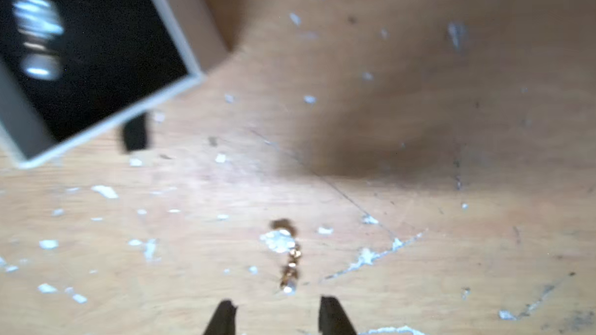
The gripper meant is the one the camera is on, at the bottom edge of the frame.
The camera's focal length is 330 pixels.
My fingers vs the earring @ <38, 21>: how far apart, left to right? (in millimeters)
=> 74 mm to the left.
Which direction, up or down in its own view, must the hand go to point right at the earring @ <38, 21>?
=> Up.
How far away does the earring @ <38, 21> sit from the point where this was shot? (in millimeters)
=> Roughly 106 mm.
